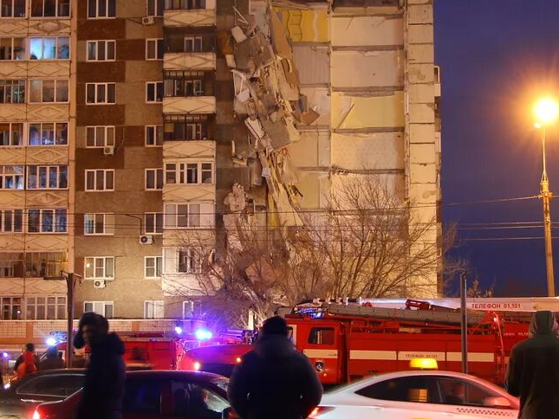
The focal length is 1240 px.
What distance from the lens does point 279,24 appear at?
76746 millimetres

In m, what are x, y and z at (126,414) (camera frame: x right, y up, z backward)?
(-1.85, -2.49, -15.00)

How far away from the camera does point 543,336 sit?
33.9 ft

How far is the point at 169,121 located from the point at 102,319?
199 feet

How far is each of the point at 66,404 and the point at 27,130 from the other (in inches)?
2341

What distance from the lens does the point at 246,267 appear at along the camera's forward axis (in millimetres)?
56270

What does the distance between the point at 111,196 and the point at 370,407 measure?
55.1 metres

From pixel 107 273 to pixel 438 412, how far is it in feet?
180

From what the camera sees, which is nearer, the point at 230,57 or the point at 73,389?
the point at 73,389

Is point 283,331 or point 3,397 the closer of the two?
point 283,331

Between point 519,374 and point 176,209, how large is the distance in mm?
60575

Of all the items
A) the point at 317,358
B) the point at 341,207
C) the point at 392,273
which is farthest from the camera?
the point at 341,207

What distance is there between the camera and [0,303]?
235ft

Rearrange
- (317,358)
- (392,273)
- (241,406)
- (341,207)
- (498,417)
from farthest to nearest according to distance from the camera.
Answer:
1. (341,207)
2. (392,273)
3. (317,358)
4. (498,417)
5. (241,406)

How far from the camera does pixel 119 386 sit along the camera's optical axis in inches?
439

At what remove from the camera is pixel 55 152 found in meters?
72.5

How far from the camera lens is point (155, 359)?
114 ft

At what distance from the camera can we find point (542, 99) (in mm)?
37003

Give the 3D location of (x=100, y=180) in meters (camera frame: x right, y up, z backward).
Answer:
(-10.48, 1.70, -72.32)

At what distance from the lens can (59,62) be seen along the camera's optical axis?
72.8 meters

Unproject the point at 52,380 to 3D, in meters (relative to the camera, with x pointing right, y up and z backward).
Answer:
(-3.99, -3.01, -21.68)

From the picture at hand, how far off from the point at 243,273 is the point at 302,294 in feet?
15.2

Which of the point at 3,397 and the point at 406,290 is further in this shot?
the point at 406,290
